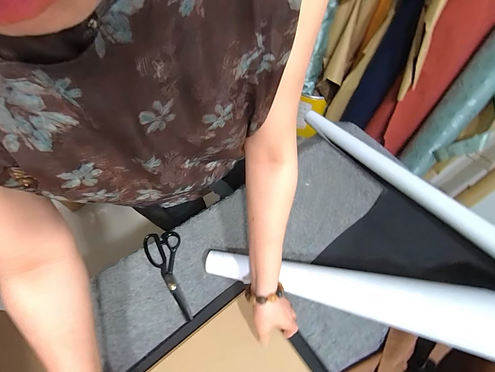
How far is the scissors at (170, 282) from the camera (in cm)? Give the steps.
Edges: (172, 230), (186, 321)
Real span parallel to the image plane ≈ 20.9 cm
Apparent span = √((186 - 172)² + (321 - 230)²) = 92 px
Focal length ≈ 240 px
Depth = focal length · real span / apparent span = 240 · 20.9 / 92 = 54.5 cm
